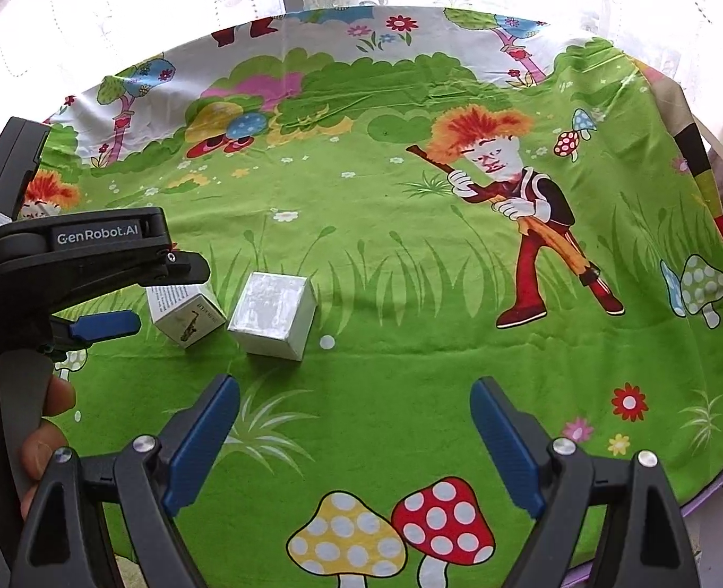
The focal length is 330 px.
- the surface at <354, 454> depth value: 16.9 centimeters
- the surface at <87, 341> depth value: 15.4 centimeters
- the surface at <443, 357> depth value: 19.6 centimeters
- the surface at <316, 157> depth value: 32.1 centimeters
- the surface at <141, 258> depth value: 11.1 centimeters
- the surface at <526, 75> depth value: 30.5 centimeters
